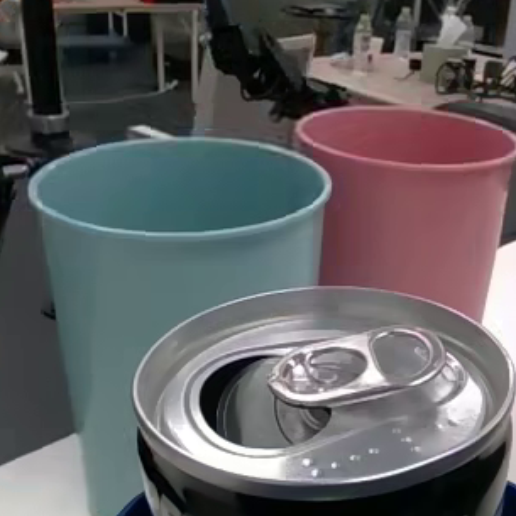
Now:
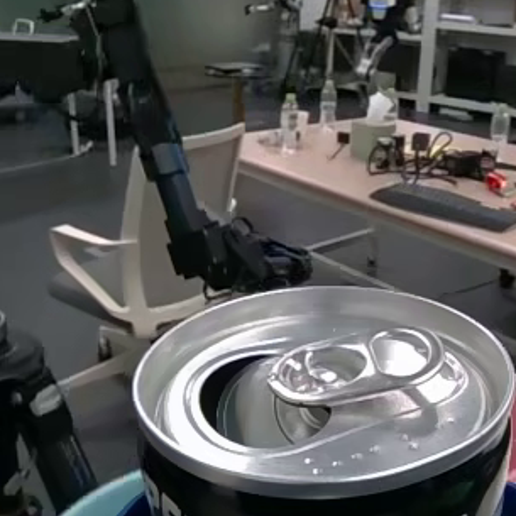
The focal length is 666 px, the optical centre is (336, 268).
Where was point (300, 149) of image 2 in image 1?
[371, 72]
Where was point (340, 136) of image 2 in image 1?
[412, 63]
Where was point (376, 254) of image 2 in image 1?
hidden
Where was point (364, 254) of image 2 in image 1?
hidden
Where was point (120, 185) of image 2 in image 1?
hidden
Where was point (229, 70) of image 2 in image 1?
[312, 10]
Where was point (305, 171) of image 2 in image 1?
[373, 88]
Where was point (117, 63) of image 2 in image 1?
out of view
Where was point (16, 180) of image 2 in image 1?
[105, 112]
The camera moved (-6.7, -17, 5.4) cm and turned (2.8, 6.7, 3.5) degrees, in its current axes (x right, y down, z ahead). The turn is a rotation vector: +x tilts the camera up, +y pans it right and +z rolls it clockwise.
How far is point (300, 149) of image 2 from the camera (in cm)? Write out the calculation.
In image 1: (371, 72)
Lens distortion: small
Corrected for the turn = (371, 72) rotated by (-2.8, -6.7, -3.5) degrees = (282, 107)
Shift in y = 107 − 149 = -42 px
Pixels from centre = 107 − 268 = -161 px
Depth = (focal length × move down − pixels from centre × move ahead) ÷ shift = (666 × (-17) − (-161) × 5.4) ÷ (-42) = (-11322 − (-869.4)) ÷ (-42) = -10452.6 ÷ (-42) = 248.9 cm
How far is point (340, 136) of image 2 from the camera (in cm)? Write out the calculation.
In image 1: (412, 63)
Lens distortion: small
Corrected for the turn = (412, 63) rotated by (-2.8, -6.7, -3.5) degrees = (322, 97)
Shift in y = 97 − 136 = -39 px
Pixels from centre = 97 − 268 = -171 px
Depth = (focal length × move down − pixels from centre × move ahead) ÷ shift = (666 × (-17) − (-171) × 5.4) ÷ (-39) = (-11322 − (-923.4)) ÷ (-39) = -10398.6 ÷ (-39) = 266.6 cm
